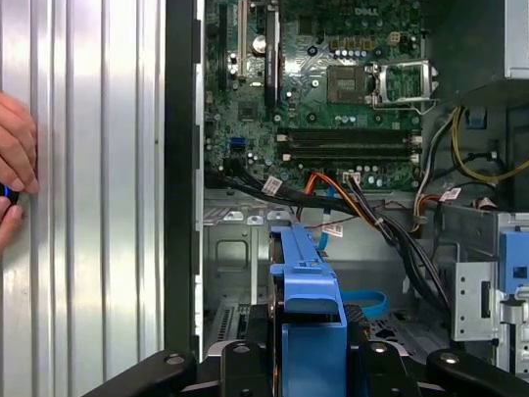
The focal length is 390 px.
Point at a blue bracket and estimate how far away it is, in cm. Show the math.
Position in the image: (313, 342)
Edges: (284, 317), (344, 311)
Span in pixels = sqrt((344 - 284)**2 + (317 - 311)**2) = 60 px
Real span ~ 2.0 cm
Depth = focal length * real span / span in pixels = 390 * 2.0 / 60 = 13.0 cm
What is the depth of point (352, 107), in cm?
43.8
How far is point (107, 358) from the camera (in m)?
0.45
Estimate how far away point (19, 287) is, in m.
0.44
